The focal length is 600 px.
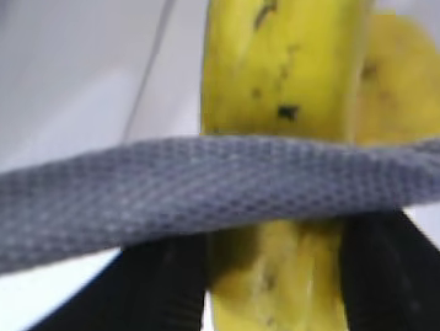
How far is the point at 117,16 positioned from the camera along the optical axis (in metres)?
0.261

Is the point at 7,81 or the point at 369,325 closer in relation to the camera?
the point at 369,325

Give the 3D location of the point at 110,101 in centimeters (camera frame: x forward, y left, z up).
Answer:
(27.2, 4.8, 2.9)

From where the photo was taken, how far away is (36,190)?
88mm

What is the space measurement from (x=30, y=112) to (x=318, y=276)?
203 mm

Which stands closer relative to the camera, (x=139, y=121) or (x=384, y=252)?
(x=384, y=252)

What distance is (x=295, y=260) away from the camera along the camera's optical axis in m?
0.108

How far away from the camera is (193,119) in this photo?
0.268m

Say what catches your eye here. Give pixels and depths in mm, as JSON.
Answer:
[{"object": "yellow banana", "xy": [290, 28], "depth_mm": 93}, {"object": "orange-yellow pear", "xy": [416, 81], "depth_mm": 238}]

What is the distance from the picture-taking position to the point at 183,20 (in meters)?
0.255

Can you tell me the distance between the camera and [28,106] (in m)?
0.280

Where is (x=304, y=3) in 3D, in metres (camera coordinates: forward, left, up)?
(0.092, -0.013, 0.025)

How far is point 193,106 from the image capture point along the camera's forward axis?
0.873 ft

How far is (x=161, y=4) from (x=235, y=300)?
0.562 feet

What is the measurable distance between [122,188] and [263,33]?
0.032 m

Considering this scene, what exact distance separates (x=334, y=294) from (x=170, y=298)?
4.2 centimetres

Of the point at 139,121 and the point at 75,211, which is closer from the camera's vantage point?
the point at 75,211

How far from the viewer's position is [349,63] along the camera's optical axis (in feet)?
0.325
